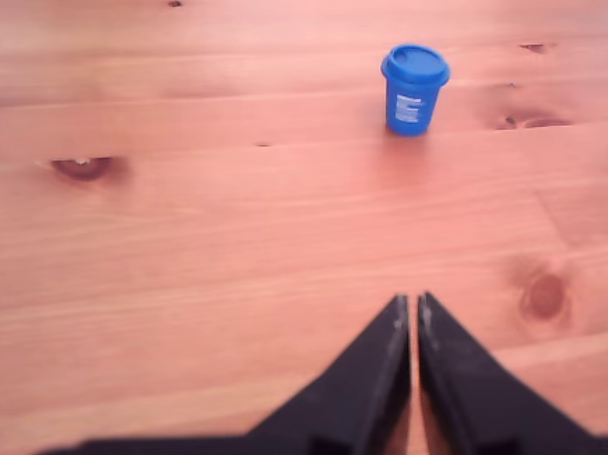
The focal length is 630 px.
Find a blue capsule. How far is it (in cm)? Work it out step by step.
Position in the image: (415, 90)
Edge pixels: (415, 45), (415, 136)
Size in pixels = 136 - 45 = 91 px
Actual size ≈ 4.9 cm
Distance from the camera = focal length · actual size / size in pixels = 630 · 4.9 / 91 = 33.9 cm
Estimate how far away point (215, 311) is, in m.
0.252
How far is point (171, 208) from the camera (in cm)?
29.1
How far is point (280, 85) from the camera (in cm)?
37.4
